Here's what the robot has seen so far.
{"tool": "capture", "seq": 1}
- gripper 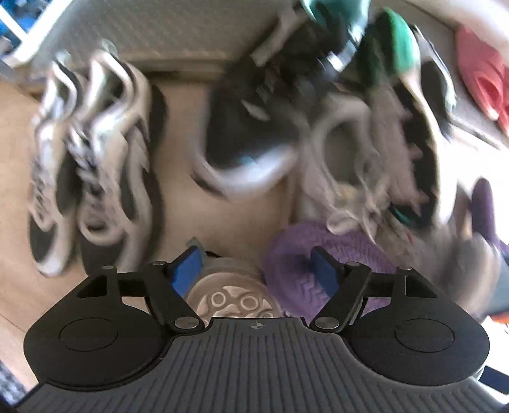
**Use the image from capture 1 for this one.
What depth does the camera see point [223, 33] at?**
Depth: 0.234 m.

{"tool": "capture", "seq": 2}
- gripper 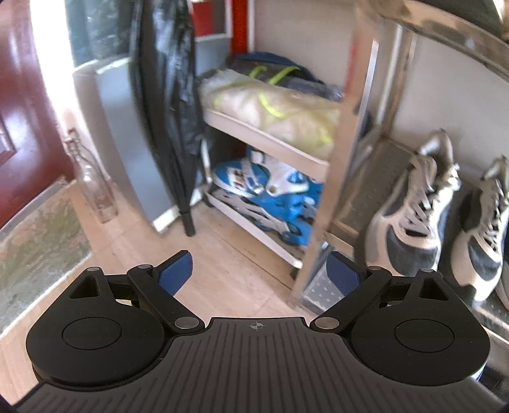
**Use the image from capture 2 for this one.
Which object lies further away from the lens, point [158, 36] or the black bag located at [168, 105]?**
The black bag located at [168, 105] is the farther one.

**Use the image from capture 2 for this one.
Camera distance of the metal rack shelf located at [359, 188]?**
About 0.339 m.

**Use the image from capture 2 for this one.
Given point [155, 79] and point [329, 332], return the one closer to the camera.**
Point [329, 332] is closer.

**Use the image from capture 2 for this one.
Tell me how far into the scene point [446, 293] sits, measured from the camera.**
0.064 m or so.

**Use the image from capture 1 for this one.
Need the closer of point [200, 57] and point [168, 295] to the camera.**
It looks like point [168, 295] is nearer.

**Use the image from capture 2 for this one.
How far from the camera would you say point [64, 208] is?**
I'd estimate 0.703 m.

